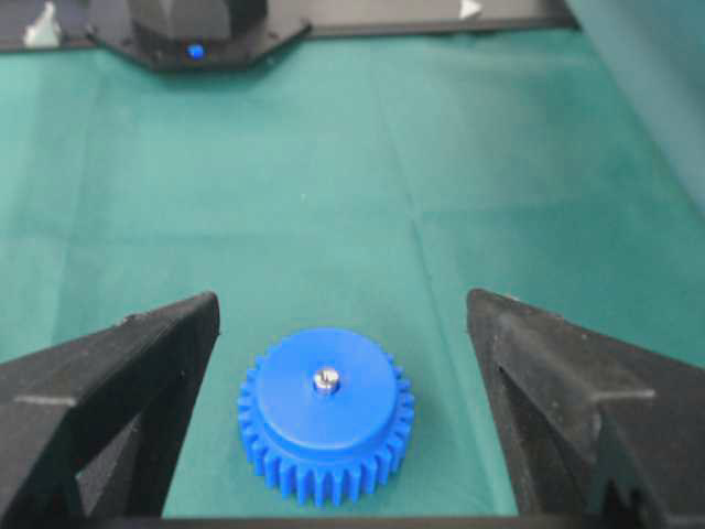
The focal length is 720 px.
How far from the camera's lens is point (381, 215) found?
49.3cm

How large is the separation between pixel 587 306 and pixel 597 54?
30.9 centimetres

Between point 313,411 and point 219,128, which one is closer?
point 313,411

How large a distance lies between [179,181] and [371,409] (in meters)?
0.243

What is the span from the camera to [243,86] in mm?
585

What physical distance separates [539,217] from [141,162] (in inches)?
11.24

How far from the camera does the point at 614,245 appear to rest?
48.5 cm

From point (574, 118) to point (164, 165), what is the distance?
0.326m

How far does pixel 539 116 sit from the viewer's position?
58.0 centimetres

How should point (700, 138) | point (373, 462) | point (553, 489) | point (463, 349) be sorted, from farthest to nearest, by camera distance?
point (700, 138), point (463, 349), point (373, 462), point (553, 489)

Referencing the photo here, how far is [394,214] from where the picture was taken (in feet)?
1.622

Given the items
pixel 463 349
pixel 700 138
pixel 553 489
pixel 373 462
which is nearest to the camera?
pixel 553 489

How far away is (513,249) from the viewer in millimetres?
478

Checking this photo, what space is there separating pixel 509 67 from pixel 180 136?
0.291m

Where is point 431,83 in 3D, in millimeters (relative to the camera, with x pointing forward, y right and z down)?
(603, 70, -161)

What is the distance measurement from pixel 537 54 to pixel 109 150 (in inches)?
14.91

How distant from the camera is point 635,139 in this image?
0.567 meters

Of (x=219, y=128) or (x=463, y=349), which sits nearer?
(x=463, y=349)

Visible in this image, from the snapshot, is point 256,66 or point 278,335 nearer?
point 278,335

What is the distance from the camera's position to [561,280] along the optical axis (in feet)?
1.513

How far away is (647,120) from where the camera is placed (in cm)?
56.8

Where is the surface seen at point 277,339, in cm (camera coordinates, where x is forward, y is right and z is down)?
(41.8, -4.1, 3.8)

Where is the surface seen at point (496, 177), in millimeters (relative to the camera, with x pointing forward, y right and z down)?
(525, 109, -71)
